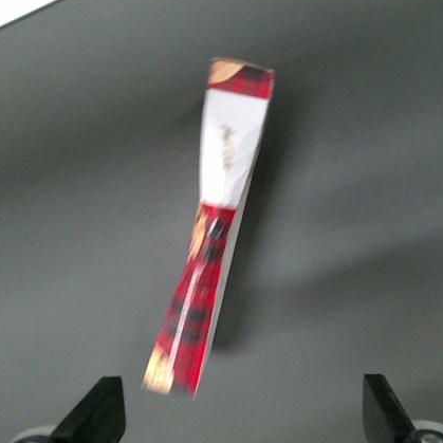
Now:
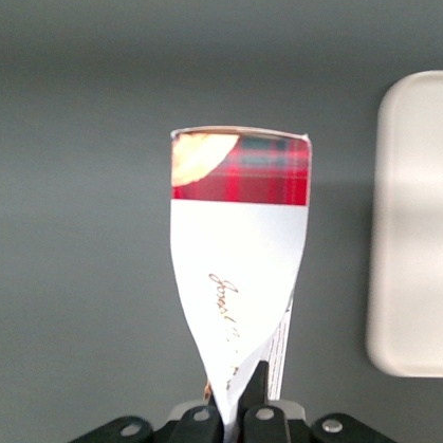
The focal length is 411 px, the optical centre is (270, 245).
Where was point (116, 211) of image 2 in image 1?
[312, 212]
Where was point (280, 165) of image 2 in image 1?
moved
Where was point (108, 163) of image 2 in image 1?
[289, 168]
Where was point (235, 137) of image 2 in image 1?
moved
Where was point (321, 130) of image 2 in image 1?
out of view
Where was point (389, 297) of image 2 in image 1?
out of view
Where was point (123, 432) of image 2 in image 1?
on the gripper
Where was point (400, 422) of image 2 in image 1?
out of view
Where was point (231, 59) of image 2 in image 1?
[379, 18]
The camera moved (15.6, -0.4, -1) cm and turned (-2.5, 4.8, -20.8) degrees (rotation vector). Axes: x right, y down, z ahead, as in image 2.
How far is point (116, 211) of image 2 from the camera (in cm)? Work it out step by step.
Same point in image 1: (312, 212)
Lens distortion: small
Corrected for the turn = (312, 212) rotated by (2.5, -4.8, 20.8) degrees = (290, 205)
Parallax in x = 290 - 116 = 174 px
Pixels from centre = 290 - 270 = 20 px
Depth = (focal length * move right - pixels from centre * move ahead) / parallax = (411 * 15.6 - 20 * (-1)) / 174 = (6411.6 - (-20)) / 174 = 6431.6 / 174 = 37.0 cm
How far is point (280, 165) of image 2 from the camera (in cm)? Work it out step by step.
Same point in image 1: it moved, so can't triangulate
Depth by eye ~ 13.0 cm
